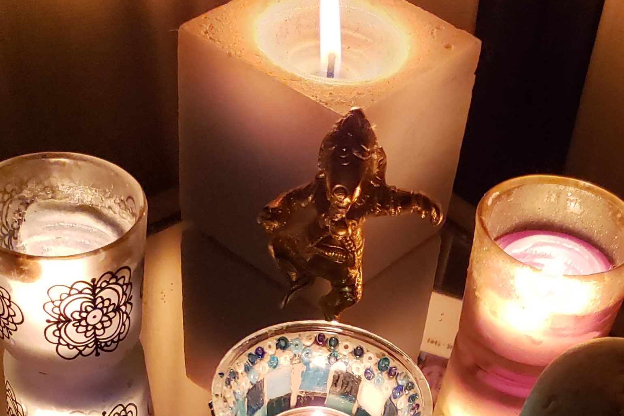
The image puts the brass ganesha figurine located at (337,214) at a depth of 22.7 inches.
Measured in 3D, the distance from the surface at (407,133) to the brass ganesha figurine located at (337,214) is 2.1 inches.
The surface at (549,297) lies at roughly 22.8 inches from the camera.
